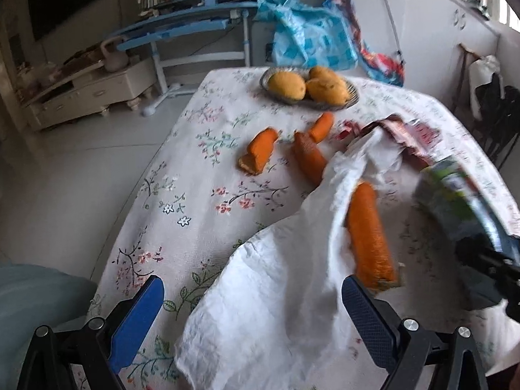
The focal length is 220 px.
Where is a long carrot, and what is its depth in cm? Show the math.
Location: (311, 162)
Edge pixels: (298, 164), (319, 150)
Size in pixels = sqrt((319 - 298)**2 + (164 - 150)**2) = 25 px
True size ~ 2.1 cm
Distance from the camera = focal length * true size / size in pixels = 220 * 2.1 / 25 = 18.5 cm
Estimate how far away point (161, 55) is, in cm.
110.6
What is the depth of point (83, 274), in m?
0.579
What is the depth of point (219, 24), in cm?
64.6
